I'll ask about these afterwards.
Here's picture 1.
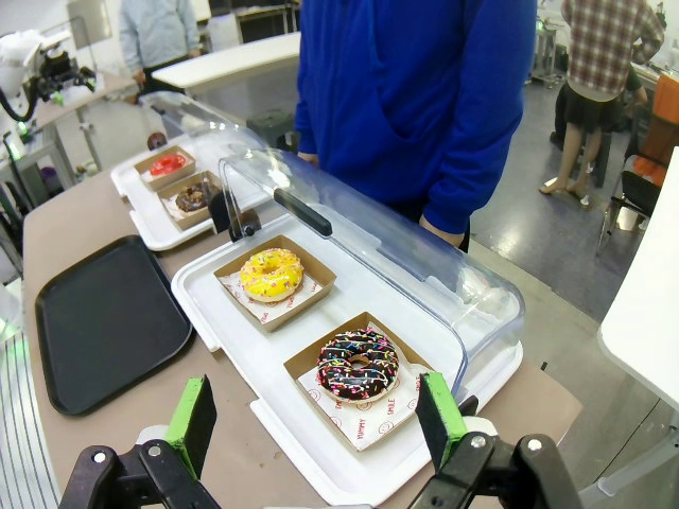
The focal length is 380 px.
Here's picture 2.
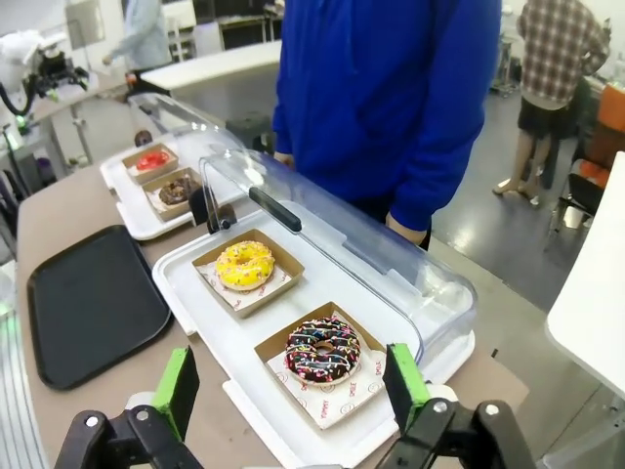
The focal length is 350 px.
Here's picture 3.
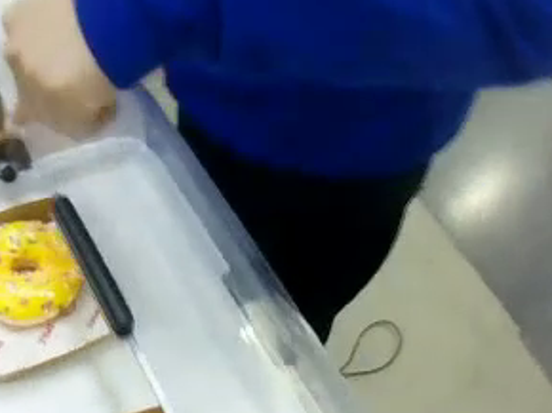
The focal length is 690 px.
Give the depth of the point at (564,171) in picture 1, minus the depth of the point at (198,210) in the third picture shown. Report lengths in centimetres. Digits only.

139.2

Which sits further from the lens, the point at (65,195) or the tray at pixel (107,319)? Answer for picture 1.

point at (65,195)

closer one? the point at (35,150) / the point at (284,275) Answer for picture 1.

point at (284,275)

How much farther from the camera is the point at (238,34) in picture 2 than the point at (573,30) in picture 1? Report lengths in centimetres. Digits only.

224.4

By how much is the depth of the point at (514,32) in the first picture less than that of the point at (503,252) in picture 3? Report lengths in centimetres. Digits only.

155.4

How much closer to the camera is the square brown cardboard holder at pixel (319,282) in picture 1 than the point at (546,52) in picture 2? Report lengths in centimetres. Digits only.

84.5

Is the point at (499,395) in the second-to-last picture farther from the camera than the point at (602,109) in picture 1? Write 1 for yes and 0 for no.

0

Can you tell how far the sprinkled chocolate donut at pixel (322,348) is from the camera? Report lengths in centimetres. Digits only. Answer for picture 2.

42.4

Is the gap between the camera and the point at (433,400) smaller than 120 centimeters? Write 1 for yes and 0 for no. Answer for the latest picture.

0

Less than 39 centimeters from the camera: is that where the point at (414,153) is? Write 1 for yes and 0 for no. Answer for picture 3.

0

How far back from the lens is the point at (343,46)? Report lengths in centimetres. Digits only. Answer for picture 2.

48.4

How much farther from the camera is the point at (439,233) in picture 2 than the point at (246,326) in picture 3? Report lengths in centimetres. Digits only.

135.5

